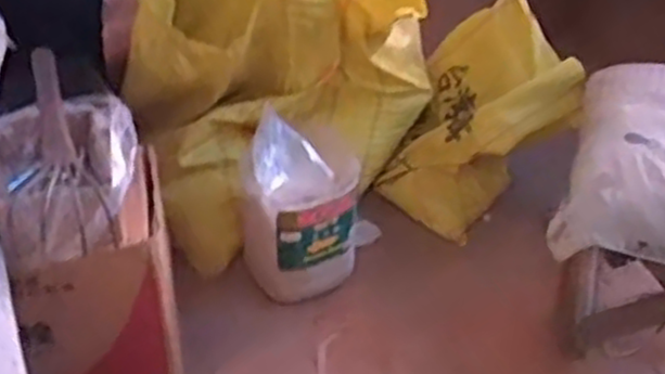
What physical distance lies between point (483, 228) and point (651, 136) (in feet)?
1.18

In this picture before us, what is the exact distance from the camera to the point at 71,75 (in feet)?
4.11

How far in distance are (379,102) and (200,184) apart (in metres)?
0.33

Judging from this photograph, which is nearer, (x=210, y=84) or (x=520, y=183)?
(x=210, y=84)

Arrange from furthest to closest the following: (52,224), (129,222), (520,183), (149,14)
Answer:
(520,183) > (149,14) > (129,222) > (52,224)

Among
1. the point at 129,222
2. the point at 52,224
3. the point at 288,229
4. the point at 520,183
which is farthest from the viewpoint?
the point at 520,183

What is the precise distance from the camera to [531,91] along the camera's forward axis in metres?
1.29

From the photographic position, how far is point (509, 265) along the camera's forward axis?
4.261 feet

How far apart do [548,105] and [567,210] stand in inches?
12.38

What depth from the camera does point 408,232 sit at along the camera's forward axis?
1.35 metres

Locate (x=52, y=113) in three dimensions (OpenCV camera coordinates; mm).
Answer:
(-315, -81, 933)

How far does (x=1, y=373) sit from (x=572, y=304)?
849 mm

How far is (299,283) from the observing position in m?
1.16

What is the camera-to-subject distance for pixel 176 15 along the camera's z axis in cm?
122.6

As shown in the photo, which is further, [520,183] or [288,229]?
[520,183]

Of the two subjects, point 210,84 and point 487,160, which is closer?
point 210,84

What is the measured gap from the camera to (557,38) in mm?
1942

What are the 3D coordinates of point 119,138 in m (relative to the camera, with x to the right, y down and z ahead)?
(-0.228, -0.050, 0.884)

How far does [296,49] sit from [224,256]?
0.34 metres

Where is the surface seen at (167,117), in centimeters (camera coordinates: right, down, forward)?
(-24.8, -10.2, 124.1)

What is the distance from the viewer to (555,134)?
1312 mm

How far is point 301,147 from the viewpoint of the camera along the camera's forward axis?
114.6 centimetres

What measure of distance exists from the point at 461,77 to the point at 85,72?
2.068 ft
